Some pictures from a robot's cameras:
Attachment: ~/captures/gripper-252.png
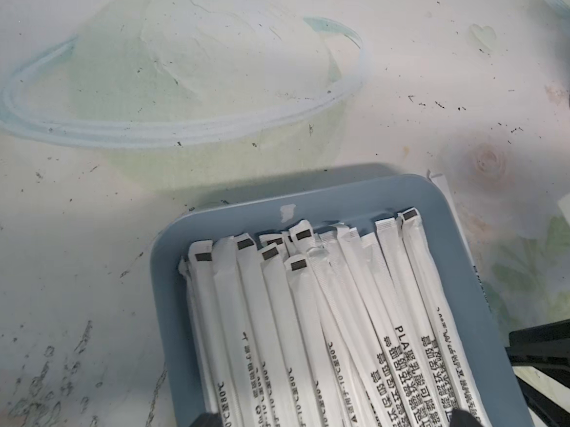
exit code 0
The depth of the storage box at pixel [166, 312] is 188 millimeters.
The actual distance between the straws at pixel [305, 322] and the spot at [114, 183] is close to 144 millimeters.
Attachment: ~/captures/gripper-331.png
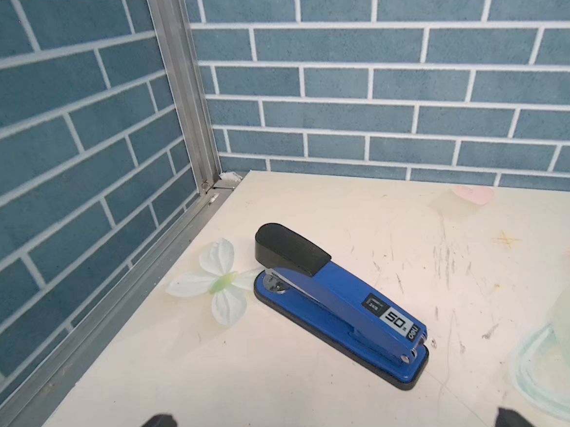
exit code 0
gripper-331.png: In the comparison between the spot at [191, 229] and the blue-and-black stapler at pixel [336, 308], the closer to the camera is the blue-and-black stapler at pixel [336, 308].
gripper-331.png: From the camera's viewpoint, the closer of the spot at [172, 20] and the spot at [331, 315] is the spot at [331, 315].
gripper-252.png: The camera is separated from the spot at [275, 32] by 290 millimeters.
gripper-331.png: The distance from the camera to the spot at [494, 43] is 359 millimeters.
